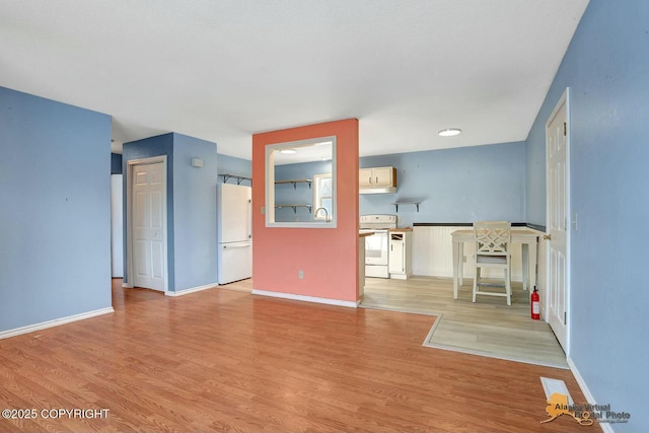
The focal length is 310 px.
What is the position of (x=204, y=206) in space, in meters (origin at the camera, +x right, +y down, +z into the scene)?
(-1.96, -0.17, 5.09)

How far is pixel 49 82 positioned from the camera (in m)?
2.90

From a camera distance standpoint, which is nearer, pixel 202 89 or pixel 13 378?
pixel 13 378

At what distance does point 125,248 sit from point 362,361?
4.57 metres

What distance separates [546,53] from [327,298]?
3377 mm

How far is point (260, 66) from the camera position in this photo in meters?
2.62

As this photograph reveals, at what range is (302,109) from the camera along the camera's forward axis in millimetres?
3639

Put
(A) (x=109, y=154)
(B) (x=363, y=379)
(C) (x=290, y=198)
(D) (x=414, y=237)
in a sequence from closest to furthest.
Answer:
1. (B) (x=363, y=379)
2. (A) (x=109, y=154)
3. (D) (x=414, y=237)
4. (C) (x=290, y=198)

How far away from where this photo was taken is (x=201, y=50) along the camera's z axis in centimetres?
236

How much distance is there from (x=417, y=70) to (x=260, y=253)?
321 cm

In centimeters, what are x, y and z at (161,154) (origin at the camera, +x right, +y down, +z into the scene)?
(-249, -95, 477)

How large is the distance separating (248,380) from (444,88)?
3.10 m

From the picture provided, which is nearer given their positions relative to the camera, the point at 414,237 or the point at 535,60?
the point at 535,60

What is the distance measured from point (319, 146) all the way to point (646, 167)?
15.1 feet

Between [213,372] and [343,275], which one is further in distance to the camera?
[343,275]

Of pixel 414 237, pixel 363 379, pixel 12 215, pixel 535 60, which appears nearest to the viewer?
pixel 363 379

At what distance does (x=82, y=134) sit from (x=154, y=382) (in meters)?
3.03

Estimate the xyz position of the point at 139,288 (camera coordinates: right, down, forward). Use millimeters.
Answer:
(-3020, 1175, 5078)

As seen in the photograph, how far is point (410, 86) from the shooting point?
120 inches

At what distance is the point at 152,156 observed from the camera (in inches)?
192

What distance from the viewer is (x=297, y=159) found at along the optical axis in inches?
265

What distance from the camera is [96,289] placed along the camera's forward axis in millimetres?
3686

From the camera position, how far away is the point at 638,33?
129 centimetres
